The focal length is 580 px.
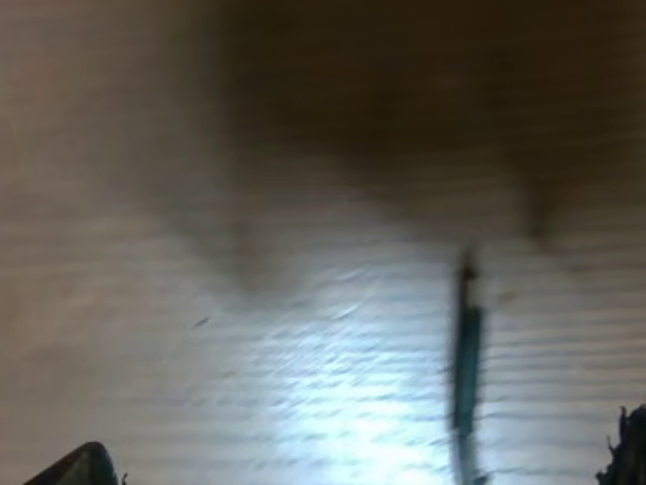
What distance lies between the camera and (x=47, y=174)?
0.468 feet

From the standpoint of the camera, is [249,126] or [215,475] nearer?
[249,126]

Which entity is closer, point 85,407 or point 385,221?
point 385,221

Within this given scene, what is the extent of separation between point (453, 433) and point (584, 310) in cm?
4.4

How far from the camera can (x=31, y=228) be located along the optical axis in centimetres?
14.6

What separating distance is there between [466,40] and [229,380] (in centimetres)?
9.8

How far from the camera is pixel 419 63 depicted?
0.126 m

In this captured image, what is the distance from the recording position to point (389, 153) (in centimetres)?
13.1

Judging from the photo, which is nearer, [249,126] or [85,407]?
[249,126]

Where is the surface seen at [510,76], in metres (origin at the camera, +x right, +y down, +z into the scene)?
(0.040, -0.036, 0.124)

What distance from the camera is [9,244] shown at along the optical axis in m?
0.148

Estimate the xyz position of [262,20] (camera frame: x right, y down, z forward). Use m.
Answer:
(-0.013, -0.048, 0.129)

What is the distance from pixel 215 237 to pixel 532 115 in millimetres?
77

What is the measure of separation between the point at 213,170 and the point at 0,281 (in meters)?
0.064

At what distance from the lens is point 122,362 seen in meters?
0.151

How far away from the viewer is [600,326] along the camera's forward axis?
0.132 meters

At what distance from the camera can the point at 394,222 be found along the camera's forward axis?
13.4 cm

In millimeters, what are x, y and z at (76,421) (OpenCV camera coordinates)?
(-66, 48, 156)

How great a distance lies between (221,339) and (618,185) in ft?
0.328

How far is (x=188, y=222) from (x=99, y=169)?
2.4cm

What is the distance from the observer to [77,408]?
15.5 centimetres
